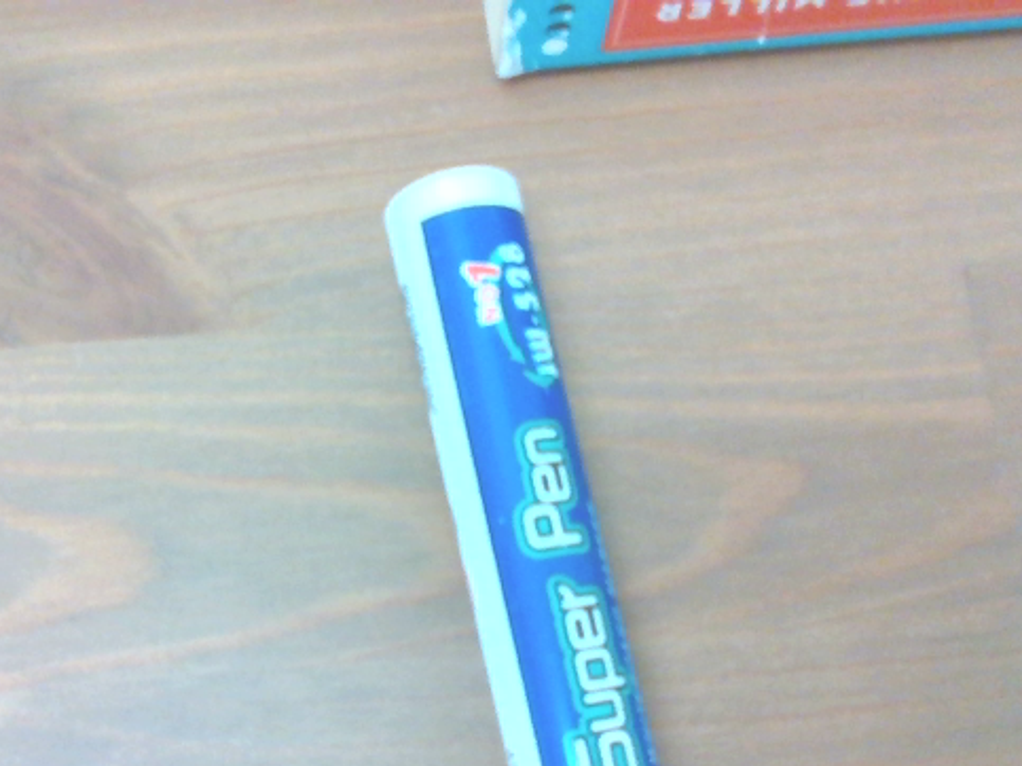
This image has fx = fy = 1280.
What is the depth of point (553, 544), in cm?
14.5
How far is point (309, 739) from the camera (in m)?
0.157
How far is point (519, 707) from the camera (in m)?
0.145
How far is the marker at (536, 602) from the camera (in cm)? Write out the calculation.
Actual size ≈ 1.6 cm
Endpoints: (475, 617), (613, 584)
Size in the image = sqrt((613 - 475)^2 + (617 - 584)^2) = 142 px
Distance from the camera = focal length * actual size / size in the image = 1280 * 1.6 / 142 = 14.4 cm
